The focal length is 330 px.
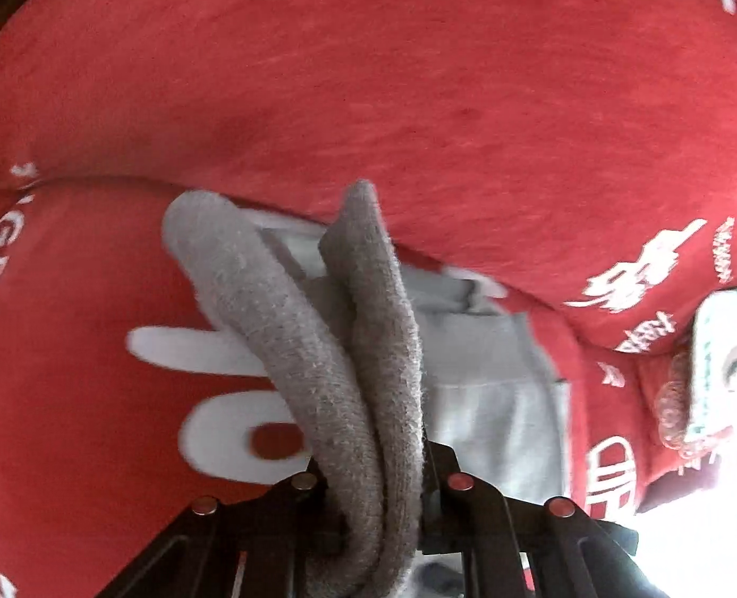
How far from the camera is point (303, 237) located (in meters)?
0.246

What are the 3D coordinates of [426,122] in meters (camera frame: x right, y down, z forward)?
(0.028, -0.088, 0.145)

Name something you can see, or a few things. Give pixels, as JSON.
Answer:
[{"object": "grey fleecy garment", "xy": [328, 354]}]

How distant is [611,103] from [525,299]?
1.067ft

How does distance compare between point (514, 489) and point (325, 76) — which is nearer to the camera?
point (325, 76)

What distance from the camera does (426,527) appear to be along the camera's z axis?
6.3 centimetres

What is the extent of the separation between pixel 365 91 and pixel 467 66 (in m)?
0.047

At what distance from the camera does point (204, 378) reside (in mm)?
174

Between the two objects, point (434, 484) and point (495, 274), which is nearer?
point (434, 484)

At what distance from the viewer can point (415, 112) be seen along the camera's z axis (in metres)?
0.139

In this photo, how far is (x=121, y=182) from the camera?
0.184m

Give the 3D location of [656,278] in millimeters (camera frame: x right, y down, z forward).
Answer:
(339, -36, 278)

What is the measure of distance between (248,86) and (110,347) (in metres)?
0.160

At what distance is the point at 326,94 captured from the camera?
129 millimetres

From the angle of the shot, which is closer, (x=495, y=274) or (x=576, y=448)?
(x=495, y=274)

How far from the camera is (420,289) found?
0.966ft

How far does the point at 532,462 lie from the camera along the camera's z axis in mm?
265
